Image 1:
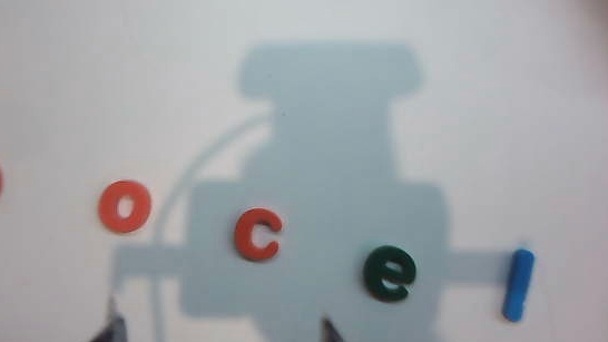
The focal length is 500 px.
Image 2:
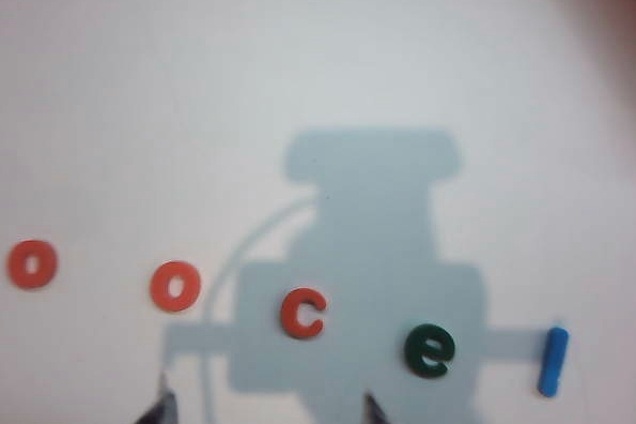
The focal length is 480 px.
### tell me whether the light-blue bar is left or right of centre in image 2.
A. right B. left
A

